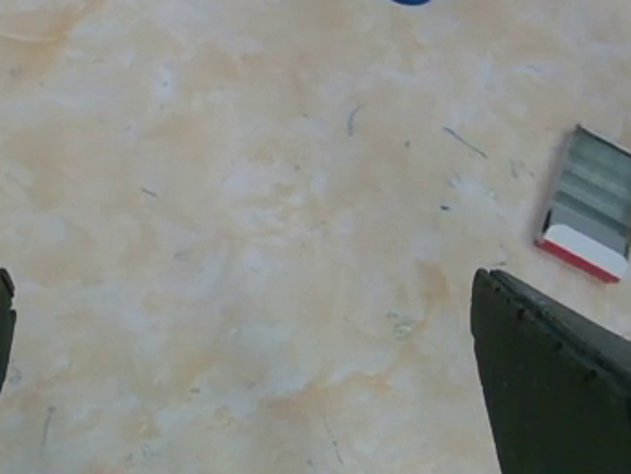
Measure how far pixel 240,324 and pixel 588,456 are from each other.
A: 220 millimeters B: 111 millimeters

A

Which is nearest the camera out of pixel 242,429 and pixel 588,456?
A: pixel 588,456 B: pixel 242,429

A

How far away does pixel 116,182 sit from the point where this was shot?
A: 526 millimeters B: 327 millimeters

B

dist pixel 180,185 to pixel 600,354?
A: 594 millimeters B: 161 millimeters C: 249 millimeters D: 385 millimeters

C

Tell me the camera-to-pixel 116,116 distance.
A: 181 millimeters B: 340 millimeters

B

